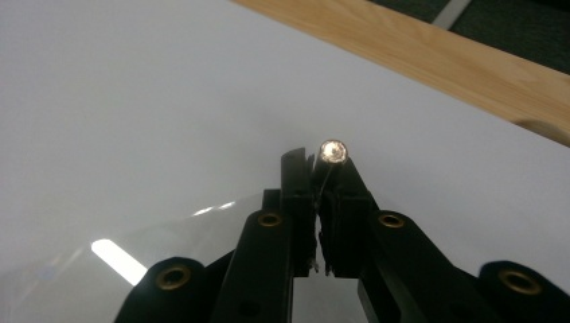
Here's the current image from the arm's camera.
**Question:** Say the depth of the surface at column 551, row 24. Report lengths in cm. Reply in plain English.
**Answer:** From where the picture was taken, the surface at column 551, row 24 is about 117.1 centimeters away.

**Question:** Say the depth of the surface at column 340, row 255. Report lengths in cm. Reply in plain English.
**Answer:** From where the picture was taken, the surface at column 340, row 255 is about 8.1 centimeters away.

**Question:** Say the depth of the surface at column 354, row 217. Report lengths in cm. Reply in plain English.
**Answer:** From where the picture was taken, the surface at column 354, row 217 is about 7.8 centimeters away.

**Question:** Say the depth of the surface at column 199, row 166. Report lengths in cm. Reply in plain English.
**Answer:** From where the picture was taken, the surface at column 199, row 166 is about 17.9 centimeters away.

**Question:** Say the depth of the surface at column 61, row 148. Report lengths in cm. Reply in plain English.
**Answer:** From where the picture was taken, the surface at column 61, row 148 is about 18.7 centimeters away.

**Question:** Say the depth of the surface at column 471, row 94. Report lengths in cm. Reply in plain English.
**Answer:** From where the picture was taken, the surface at column 471, row 94 is about 22.7 centimeters away.

